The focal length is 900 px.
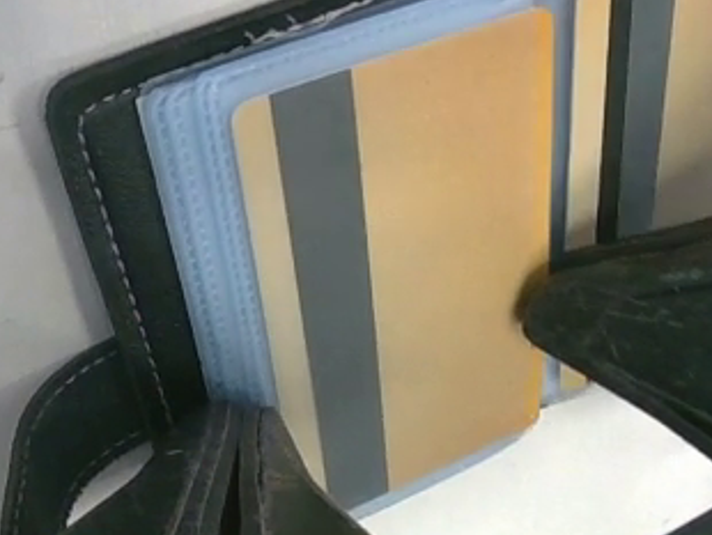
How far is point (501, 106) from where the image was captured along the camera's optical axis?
138 millimetres

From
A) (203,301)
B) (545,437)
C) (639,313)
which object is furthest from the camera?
(545,437)

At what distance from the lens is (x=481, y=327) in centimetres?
15.8

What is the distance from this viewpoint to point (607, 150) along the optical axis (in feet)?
0.51

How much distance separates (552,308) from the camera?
0.16m

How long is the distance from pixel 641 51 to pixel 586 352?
0.162 feet

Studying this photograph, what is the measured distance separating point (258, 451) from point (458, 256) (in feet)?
0.17

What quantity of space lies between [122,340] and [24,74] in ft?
0.13

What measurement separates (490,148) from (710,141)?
52 mm

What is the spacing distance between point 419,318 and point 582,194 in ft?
0.12

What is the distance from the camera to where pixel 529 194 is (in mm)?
149

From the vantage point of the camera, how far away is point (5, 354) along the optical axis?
0.392ft

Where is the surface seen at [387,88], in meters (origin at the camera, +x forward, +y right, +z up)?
(0.126, 0.004, 0.025)

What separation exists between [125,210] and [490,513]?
0.427 ft

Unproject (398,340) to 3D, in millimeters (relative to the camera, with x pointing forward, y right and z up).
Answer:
(148, 6, -12)

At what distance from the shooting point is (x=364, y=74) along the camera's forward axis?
12.3 centimetres

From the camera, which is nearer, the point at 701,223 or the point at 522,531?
the point at 701,223

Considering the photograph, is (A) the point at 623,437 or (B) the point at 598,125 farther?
(A) the point at 623,437

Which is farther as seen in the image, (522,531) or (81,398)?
(522,531)

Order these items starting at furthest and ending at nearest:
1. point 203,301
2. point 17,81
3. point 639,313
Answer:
point 639,313, point 203,301, point 17,81

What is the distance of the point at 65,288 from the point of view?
0.12 meters

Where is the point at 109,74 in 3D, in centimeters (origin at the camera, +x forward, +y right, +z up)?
(10.9, -3.1, 2.4)

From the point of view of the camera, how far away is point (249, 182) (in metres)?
0.12
